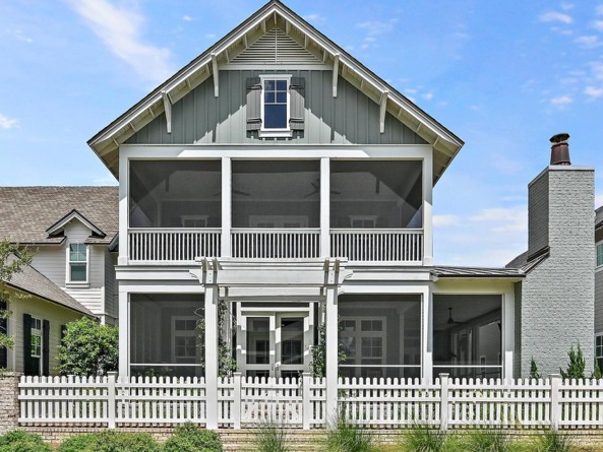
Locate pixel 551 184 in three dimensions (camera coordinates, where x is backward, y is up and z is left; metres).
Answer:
(-18.12, 1.15, -6.86)

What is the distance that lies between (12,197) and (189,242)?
11668 mm

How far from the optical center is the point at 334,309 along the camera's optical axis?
13.4 meters

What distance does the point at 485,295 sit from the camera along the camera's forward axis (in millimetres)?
17813

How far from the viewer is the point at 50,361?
20.1m

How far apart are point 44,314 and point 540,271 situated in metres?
14.3

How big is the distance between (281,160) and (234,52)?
2.94 meters

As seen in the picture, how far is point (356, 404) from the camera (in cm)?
1261

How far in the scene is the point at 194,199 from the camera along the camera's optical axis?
18128 millimetres

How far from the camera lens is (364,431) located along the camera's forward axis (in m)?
11.0

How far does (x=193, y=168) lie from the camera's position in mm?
16932

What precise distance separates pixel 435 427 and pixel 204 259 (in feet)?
17.8

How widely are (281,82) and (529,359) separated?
379 inches

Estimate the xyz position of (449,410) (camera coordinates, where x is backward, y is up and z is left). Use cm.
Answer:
(-1265, -357, -286)

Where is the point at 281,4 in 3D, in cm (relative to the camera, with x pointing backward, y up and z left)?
(-1595, 540, 50)

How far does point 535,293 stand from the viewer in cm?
1753

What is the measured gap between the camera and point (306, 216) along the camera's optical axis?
1790cm

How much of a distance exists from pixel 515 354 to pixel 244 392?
326 inches
